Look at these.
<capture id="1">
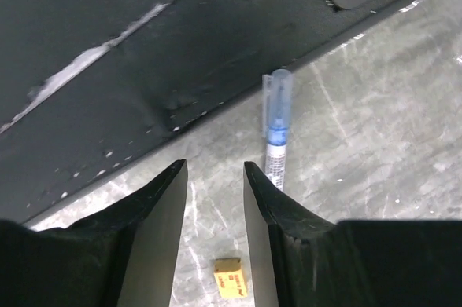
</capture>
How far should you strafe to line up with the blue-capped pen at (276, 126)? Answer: 1.4 inches to the right
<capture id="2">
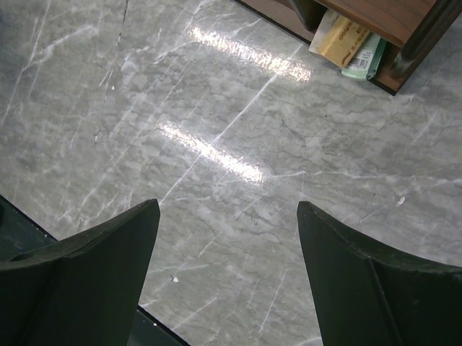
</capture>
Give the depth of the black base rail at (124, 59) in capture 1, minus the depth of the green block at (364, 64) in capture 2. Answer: -1.3 inches
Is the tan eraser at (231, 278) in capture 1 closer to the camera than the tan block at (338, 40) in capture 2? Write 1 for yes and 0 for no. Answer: 0
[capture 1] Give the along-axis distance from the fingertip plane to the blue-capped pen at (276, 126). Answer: 1.3 inches
